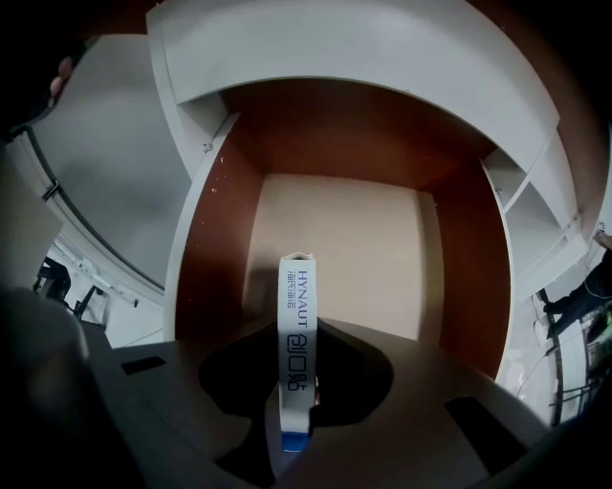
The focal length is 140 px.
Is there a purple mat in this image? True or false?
False

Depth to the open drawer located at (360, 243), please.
15.2cm

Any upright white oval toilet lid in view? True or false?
False

